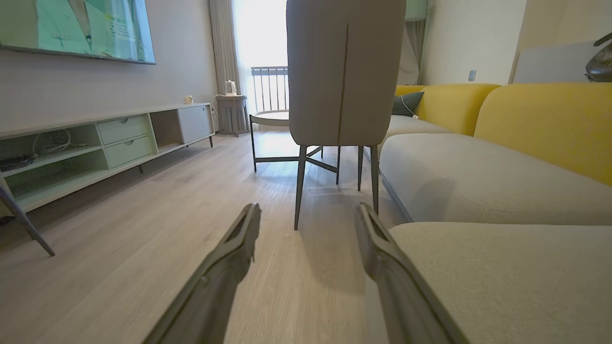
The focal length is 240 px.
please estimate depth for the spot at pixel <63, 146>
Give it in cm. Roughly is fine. Approximately 151 cm.
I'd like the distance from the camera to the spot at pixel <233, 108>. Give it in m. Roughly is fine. Approximately 3.79 m.
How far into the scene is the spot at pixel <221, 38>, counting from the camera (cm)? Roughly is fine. Approximately 386 cm.
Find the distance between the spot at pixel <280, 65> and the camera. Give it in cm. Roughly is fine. Approximately 398 cm.
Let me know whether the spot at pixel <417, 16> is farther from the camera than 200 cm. Yes.
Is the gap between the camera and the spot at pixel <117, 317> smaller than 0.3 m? No.
